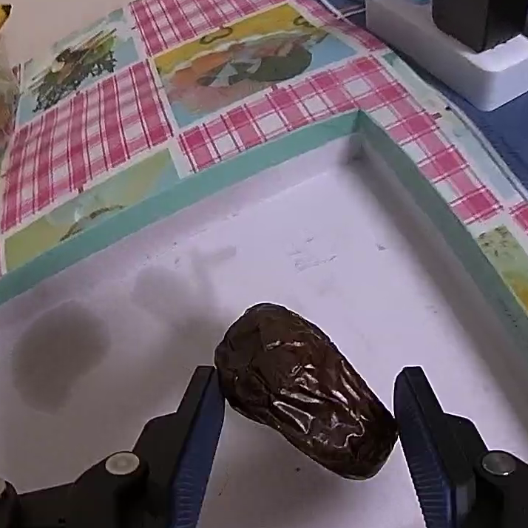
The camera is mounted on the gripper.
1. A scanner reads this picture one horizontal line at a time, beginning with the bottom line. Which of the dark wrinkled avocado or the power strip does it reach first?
the dark wrinkled avocado
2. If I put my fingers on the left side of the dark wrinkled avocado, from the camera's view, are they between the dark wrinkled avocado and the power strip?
no
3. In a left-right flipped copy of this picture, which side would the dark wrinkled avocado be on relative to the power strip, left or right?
right
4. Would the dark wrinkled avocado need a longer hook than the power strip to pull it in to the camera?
no
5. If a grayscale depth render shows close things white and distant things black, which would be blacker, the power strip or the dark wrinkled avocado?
the power strip
